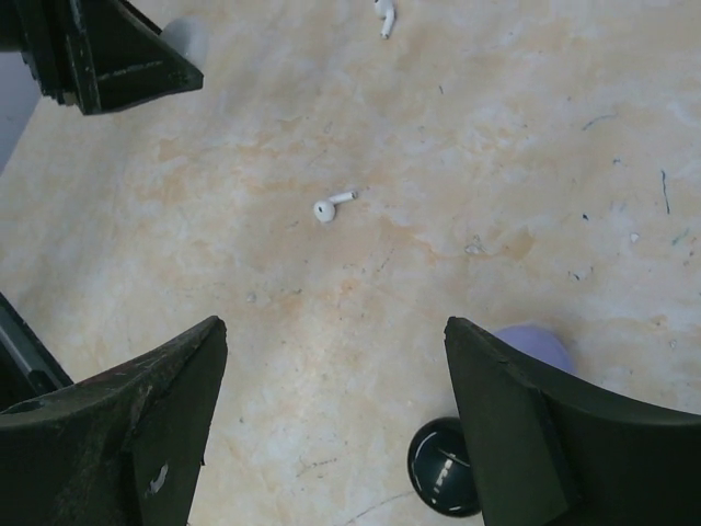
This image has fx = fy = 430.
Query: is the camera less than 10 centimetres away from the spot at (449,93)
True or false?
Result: false
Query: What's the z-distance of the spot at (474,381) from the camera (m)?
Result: 0.116 metres
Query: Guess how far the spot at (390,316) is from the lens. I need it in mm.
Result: 276 millimetres
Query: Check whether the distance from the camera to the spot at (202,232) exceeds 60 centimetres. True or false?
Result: false
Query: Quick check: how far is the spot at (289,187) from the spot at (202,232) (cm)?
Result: 9.5 centimetres
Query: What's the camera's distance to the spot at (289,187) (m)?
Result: 0.341 metres
